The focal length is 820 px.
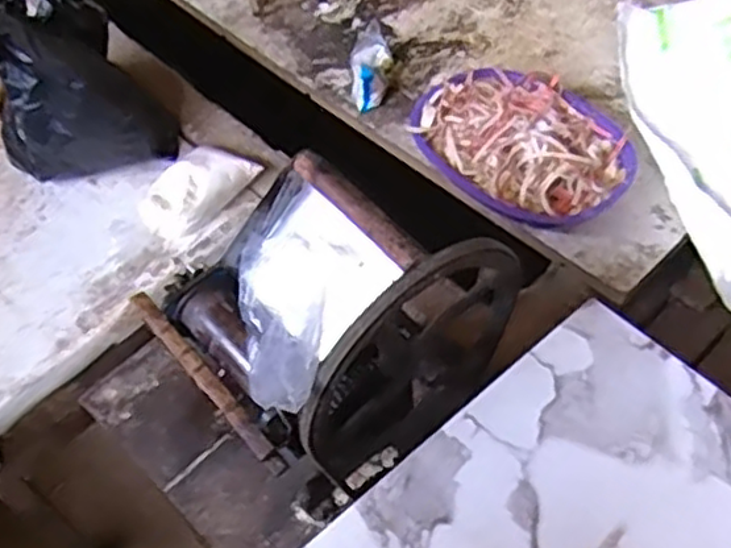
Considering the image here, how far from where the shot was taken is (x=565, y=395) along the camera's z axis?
2.384 ft

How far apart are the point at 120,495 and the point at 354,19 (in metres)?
0.954

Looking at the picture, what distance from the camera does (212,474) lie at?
944 millimetres

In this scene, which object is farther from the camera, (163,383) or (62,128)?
(62,128)

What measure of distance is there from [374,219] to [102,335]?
519mm

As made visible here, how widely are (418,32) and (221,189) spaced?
44.8 centimetres

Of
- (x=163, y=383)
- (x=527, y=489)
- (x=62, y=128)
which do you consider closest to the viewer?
(x=527, y=489)

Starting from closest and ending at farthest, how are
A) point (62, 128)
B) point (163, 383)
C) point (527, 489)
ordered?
point (527, 489) < point (163, 383) < point (62, 128)

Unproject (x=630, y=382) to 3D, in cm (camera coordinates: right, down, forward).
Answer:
(23.5, 9.7, 73.1)

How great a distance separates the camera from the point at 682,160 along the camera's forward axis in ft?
3.553

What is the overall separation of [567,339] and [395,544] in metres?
0.253

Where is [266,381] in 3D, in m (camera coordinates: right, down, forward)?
(-0.080, 0.087, 0.663)

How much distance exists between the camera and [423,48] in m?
1.350

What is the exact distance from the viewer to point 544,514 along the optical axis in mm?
662

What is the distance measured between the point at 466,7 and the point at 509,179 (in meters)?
0.460

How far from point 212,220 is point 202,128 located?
0.189m

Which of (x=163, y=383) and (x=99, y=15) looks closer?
(x=163, y=383)

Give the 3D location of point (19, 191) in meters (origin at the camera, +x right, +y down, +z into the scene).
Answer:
(-0.526, -0.124, 1.247)

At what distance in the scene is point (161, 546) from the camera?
147.0 centimetres

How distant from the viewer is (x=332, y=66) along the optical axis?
1.319m

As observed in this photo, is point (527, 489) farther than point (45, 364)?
No

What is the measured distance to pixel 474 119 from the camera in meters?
1.123

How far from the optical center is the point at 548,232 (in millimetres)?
1089
